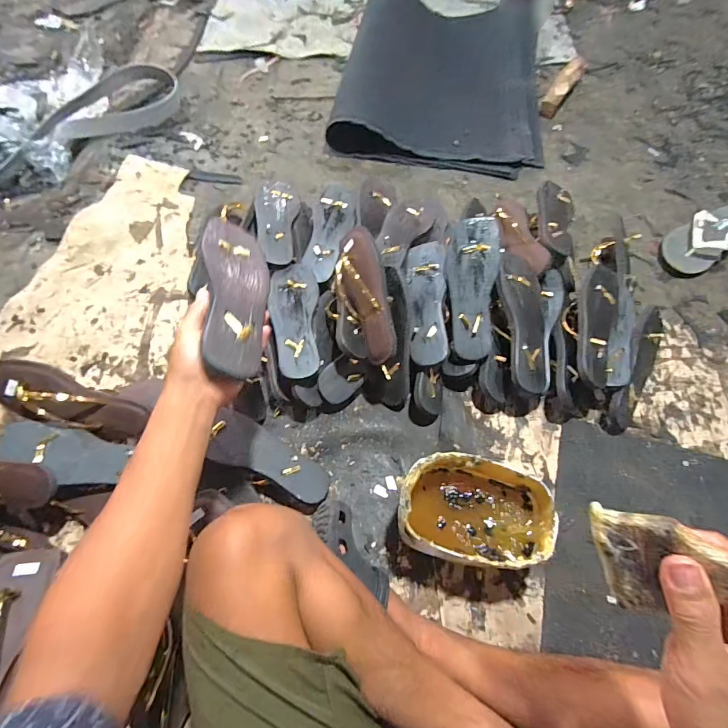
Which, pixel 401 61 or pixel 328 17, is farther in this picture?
pixel 328 17

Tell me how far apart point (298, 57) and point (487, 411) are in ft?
4.101

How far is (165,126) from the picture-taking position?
104.2 cm

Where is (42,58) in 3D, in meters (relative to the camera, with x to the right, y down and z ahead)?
(-1.033, -0.983, 1.257)

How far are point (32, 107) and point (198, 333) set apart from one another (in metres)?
1.275

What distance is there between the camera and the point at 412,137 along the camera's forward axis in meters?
0.972

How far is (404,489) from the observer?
514 millimetres

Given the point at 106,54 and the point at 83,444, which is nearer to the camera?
the point at 83,444

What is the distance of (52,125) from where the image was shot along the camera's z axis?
1053mm

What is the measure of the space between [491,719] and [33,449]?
694 mm

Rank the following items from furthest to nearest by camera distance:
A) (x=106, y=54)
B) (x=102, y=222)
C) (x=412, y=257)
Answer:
(x=106, y=54) > (x=102, y=222) > (x=412, y=257)

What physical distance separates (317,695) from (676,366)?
2.466ft

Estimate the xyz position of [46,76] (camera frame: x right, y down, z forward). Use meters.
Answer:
(-0.985, -0.890, 1.211)

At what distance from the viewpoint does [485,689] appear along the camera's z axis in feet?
1.430

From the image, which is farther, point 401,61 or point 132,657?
point 401,61

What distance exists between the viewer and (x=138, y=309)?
2.562ft

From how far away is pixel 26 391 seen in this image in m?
0.584

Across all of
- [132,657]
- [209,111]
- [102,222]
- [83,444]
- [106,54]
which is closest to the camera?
[132,657]

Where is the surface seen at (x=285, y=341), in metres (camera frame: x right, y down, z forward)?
(-0.131, -0.038, 0.647)

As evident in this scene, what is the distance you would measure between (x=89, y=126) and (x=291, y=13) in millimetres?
776

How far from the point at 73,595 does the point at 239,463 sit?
30.1 centimetres

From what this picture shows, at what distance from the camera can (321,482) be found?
0.612 metres

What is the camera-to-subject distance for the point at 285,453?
61.6 cm
